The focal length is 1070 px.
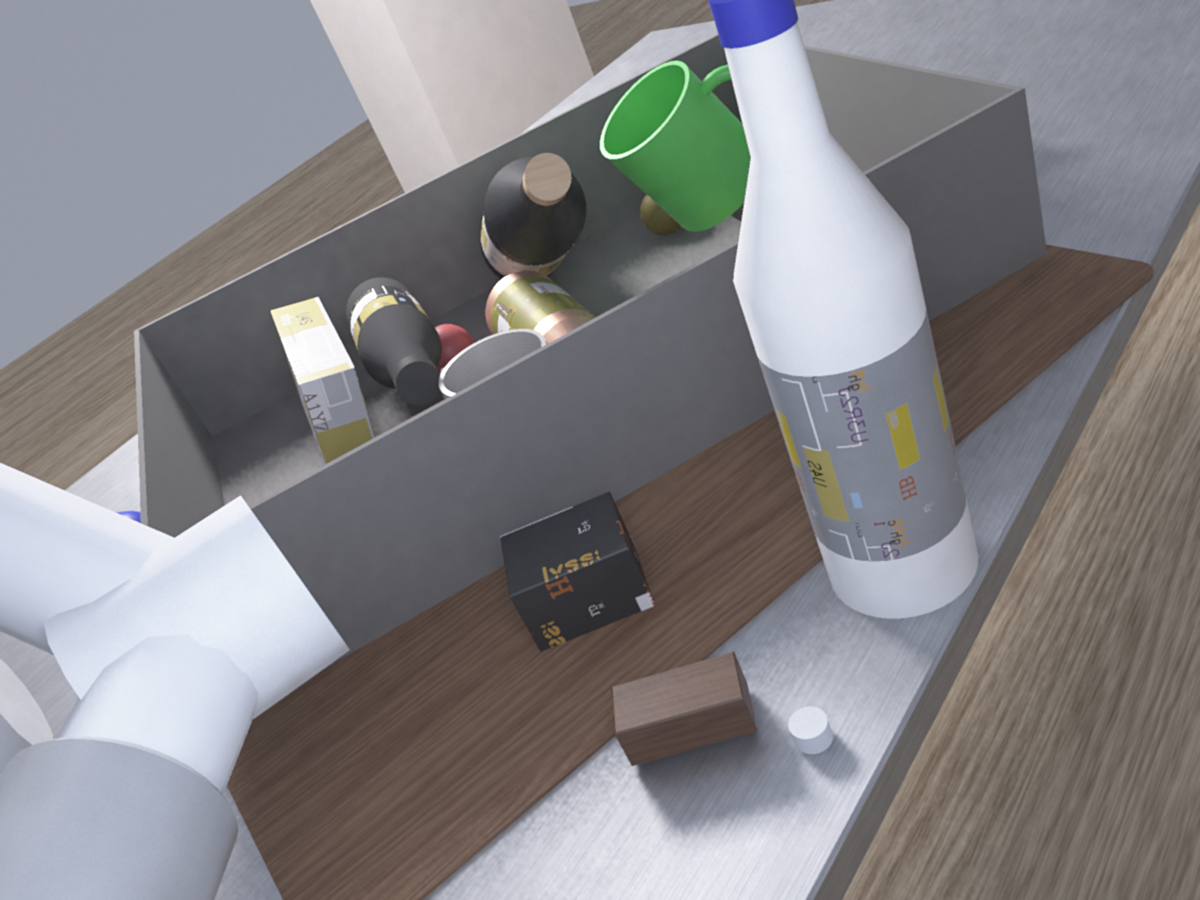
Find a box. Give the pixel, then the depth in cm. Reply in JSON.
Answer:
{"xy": [324, 379], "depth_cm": 74.8}

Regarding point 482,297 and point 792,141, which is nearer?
point 792,141

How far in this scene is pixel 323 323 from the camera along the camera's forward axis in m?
0.836

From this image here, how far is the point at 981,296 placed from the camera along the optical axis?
2.364 feet

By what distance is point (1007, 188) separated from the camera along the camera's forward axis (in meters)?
0.697

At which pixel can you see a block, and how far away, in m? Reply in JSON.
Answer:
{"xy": [682, 709], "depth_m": 0.494}

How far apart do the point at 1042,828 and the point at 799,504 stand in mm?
1018

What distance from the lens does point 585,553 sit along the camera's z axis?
1.896 ft

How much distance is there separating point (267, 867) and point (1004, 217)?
1.949ft

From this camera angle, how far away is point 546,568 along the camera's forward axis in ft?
1.901

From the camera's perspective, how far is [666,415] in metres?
0.671

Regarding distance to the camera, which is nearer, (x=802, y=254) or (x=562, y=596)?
(x=802, y=254)

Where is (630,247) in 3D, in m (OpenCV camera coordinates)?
(0.028, -0.186, 0.977)

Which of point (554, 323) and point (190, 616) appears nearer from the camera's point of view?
point (190, 616)

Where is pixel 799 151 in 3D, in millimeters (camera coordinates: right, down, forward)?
(77, -116, 413)

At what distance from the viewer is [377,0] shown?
97.75 inches

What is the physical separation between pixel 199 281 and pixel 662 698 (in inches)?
178.45

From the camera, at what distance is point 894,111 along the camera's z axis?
2.644 ft

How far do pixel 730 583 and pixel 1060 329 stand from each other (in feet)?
0.889
